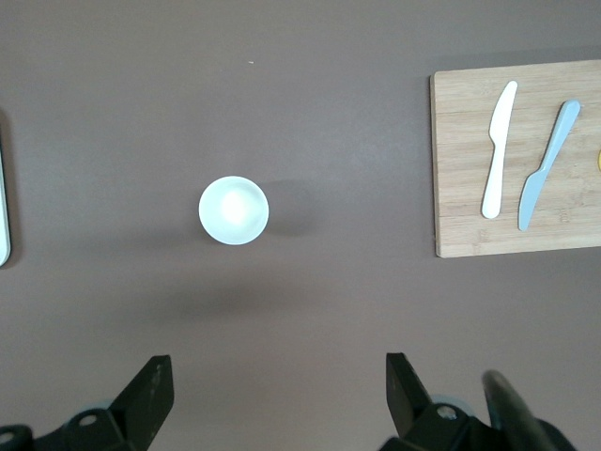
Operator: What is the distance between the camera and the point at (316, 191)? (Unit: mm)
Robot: 479 mm
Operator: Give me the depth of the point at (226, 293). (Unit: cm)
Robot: 49.2 cm
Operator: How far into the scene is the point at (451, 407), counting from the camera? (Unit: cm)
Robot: 10.5 cm
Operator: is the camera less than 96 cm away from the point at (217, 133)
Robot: Yes
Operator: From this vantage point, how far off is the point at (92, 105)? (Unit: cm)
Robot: 46.2 cm
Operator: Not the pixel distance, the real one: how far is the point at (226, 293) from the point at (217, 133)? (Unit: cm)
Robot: 21.2 cm
